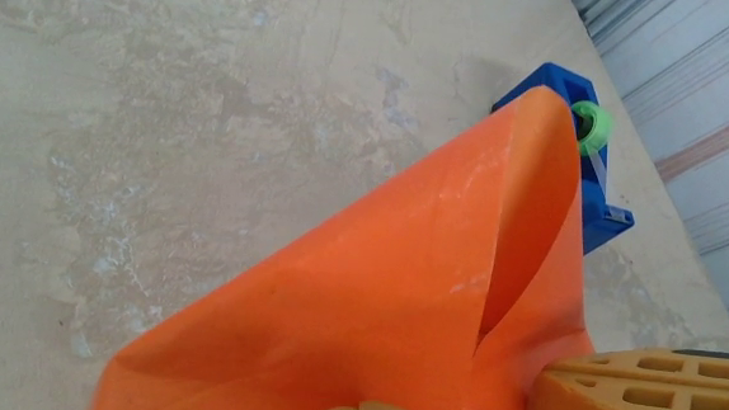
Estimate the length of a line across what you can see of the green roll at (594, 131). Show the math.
Real span ≈ 4.1 cm
Opposite edges: (589, 102), (598, 152)
Span in pixels = √((598 − 589)² + (152 − 102)²) = 51 px
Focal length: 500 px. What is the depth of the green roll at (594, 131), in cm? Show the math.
Depth = focal length × real span ÷ span in pixels = 500 × 4.1 ÷ 51 = 40.2 cm
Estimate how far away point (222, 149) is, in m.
0.295
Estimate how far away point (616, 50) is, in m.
0.696
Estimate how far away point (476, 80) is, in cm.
46.4
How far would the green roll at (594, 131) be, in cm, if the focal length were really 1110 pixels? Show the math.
Depth = focal length × real span ÷ span in pixels = 1110 × 4.1 ÷ 51 = 89.2 cm
